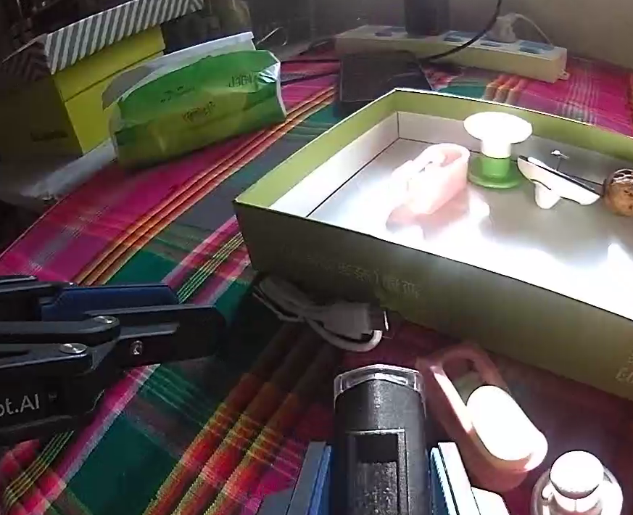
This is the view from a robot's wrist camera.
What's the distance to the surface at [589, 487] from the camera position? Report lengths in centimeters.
7.6 centimeters
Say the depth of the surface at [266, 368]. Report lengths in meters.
0.160 meters
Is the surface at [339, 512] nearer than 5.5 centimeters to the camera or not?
nope
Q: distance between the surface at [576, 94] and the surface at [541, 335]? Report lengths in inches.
12.9 inches
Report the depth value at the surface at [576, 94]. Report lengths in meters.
0.344 meters
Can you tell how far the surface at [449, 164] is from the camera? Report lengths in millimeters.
213 millimeters
